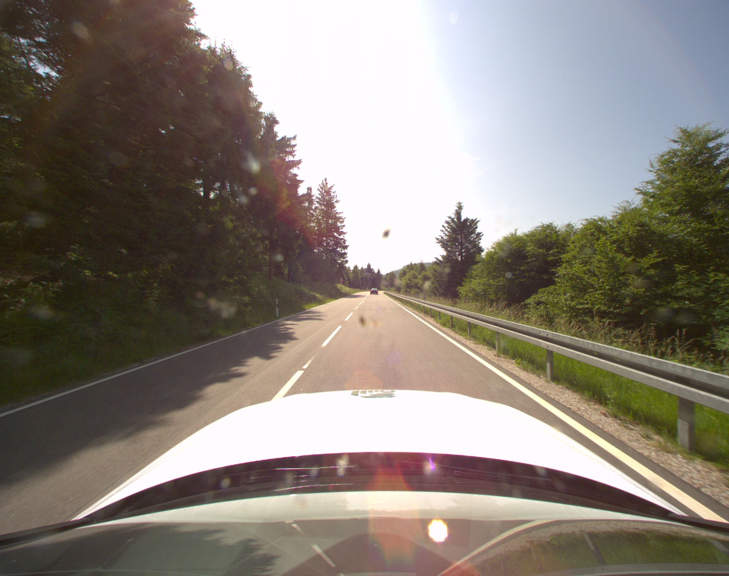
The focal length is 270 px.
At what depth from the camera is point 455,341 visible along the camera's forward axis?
7.55 m

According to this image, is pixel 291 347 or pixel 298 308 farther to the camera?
pixel 298 308

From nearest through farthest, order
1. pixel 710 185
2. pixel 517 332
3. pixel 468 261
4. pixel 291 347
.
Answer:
pixel 517 332 → pixel 291 347 → pixel 710 185 → pixel 468 261

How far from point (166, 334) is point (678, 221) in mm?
19119

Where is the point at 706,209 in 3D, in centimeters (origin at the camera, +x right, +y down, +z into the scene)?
(1149, -257, 929)

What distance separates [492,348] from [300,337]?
5450mm

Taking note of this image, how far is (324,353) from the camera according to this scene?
6.50 metres

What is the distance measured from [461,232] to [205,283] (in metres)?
29.6

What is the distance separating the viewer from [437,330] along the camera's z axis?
9.42m

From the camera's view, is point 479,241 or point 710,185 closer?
point 710,185

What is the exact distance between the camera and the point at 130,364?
20.0ft

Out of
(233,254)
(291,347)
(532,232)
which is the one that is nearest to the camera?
(291,347)

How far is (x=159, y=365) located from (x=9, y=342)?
3.55m

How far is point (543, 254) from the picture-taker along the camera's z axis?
59.7 ft

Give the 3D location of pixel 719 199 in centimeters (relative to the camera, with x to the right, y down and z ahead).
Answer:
(1279, -315, 999)

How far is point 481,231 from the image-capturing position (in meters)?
34.4

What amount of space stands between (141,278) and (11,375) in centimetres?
605

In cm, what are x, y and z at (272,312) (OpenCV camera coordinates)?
(-585, 156, 1654)

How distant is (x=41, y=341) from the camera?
21.2ft

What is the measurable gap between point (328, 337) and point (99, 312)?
6.90m

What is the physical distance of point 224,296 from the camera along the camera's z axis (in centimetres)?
1502

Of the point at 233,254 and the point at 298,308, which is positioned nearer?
the point at 233,254

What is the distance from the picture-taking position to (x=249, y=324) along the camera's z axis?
12337 mm
